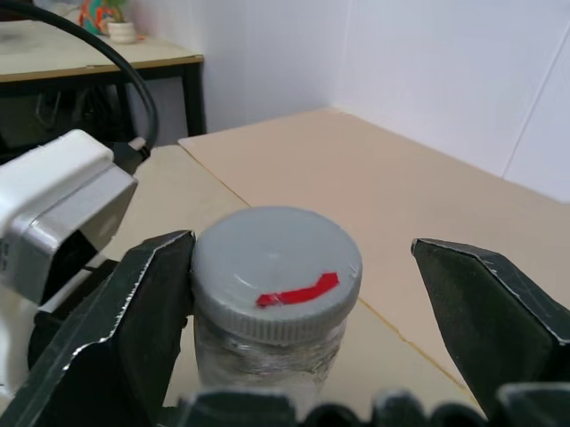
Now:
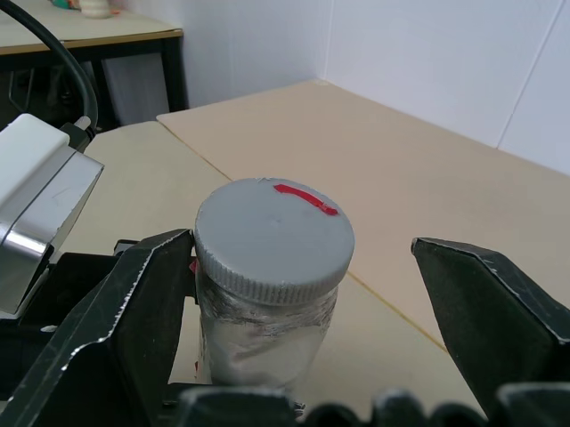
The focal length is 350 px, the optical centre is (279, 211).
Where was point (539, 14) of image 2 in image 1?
[543, 55]
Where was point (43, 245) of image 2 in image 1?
moved
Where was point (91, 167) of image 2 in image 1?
moved
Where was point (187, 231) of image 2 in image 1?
on the gripper
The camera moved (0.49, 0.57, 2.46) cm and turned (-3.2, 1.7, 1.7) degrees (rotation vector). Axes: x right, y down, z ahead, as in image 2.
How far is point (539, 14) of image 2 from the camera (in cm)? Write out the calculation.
Match in image 1: (543, 55)
Lens distortion: small
Corrected for the turn = (543, 55) rotated by (3.2, -1.7, -1.7) degrees = (529, 27)
Disparity in y = 27 - 14 = 13 px
Pixels from centre = 27 - 211 = -184 px
Depth = (focal length × move down - pixels from centre × move ahead) / disparity = (350 × 0.57 - (-184) × 2.46) / 13 = (199.5 - (-452.64)) / 13 = 652.14 / 13 = 50.2 cm
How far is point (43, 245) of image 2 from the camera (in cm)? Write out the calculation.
Match in image 1: it moved, so can't triangulate
Depth ≈ 8.9 cm
